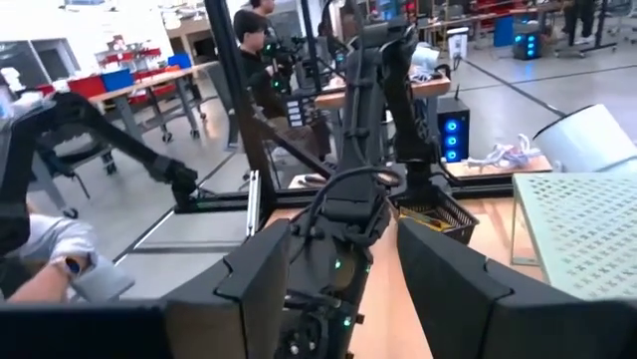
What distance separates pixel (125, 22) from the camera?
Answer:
Roughly 4.32 meters from the viewpoint.
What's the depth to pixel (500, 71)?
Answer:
It's 5.05 meters away.
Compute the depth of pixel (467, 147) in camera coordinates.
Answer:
2.57 meters.
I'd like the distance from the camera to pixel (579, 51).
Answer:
Somewhere near 5.18 meters.
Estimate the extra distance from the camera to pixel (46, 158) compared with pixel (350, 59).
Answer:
2.82 meters.
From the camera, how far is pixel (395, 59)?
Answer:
It's about 0.44 meters away.
